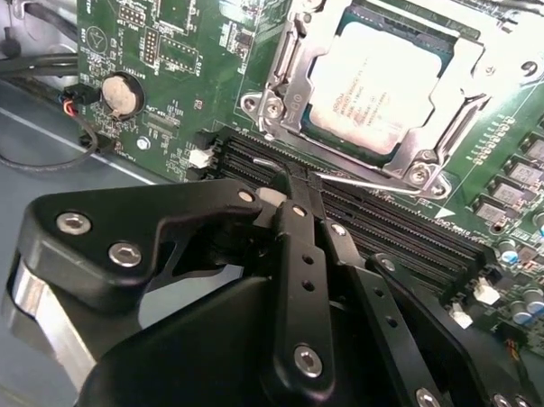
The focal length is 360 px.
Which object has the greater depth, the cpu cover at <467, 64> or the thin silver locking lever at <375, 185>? The thin silver locking lever
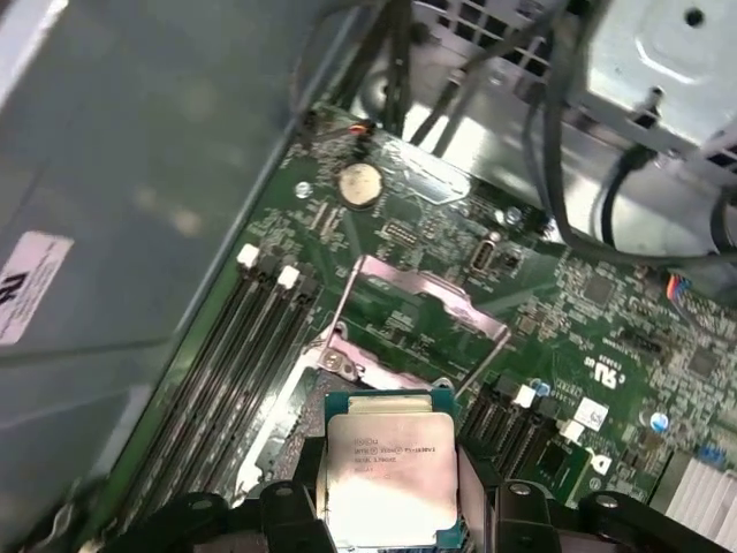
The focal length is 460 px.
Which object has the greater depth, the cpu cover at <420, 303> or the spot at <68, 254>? The cpu cover at <420, 303>
